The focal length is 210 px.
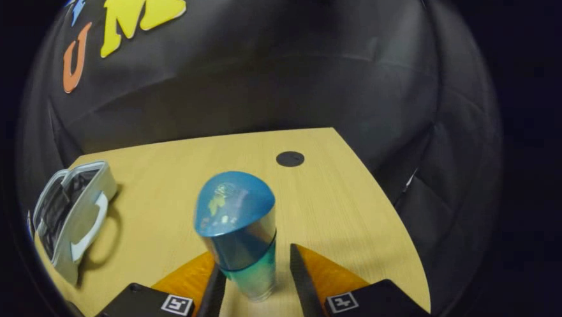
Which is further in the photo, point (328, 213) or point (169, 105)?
point (169, 105)

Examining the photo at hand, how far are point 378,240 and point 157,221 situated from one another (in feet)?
1.08

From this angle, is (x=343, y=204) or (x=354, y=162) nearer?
(x=343, y=204)

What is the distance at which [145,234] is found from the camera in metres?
0.25

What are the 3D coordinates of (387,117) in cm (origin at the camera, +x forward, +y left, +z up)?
(57.8, -33.0, 14.7)

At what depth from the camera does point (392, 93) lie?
21.07 inches

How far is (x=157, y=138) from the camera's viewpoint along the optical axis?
59.7 centimetres

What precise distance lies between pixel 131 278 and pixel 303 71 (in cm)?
59.8

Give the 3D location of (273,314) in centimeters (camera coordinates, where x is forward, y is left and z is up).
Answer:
(15.6, 0.1, -17.7)

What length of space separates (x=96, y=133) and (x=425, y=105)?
1.17 metres

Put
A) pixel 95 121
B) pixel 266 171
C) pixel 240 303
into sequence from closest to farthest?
pixel 240 303 < pixel 266 171 < pixel 95 121

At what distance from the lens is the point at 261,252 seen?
0.09 meters

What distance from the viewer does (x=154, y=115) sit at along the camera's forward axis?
1.809 feet

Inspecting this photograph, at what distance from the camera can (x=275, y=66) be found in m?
0.49

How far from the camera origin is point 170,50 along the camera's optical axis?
43.6 cm

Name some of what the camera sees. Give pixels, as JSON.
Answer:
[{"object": "suitcase", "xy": [73, 218]}]

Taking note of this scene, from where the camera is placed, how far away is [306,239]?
0.815 ft

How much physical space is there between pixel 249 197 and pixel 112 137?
77.3 cm
